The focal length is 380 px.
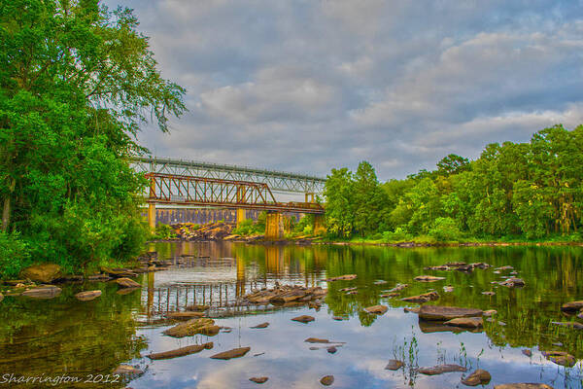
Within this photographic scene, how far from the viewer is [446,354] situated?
1062 centimetres

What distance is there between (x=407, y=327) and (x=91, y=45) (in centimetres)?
2668

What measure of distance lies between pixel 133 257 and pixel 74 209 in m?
15.4

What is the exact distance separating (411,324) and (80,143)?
2425cm

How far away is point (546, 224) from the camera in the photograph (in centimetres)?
7200

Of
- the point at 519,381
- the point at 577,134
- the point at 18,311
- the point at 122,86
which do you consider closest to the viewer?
the point at 519,381

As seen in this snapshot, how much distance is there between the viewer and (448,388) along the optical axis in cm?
827

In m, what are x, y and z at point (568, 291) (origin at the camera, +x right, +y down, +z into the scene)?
(14.43, 5.03, 19.61)

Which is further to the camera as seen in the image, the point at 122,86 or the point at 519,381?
the point at 122,86

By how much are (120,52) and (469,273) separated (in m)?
31.8

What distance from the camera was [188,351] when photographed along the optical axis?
10.9 metres

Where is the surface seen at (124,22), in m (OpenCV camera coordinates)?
(-13.70, -14.10, 31.00)

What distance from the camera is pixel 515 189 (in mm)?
73125

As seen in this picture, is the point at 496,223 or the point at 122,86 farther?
the point at 496,223

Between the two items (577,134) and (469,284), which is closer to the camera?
(469,284)

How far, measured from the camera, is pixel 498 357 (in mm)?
10172

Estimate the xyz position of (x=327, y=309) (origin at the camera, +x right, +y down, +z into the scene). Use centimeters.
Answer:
(164, 518, 1695)

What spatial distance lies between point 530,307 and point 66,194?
29472mm

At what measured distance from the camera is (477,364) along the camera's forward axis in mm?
9734

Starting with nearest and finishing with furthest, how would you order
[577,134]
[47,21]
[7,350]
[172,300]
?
[7,350]
[172,300]
[47,21]
[577,134]

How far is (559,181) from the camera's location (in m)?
70.1

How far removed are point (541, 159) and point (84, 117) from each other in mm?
77576

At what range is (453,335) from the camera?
1241cm
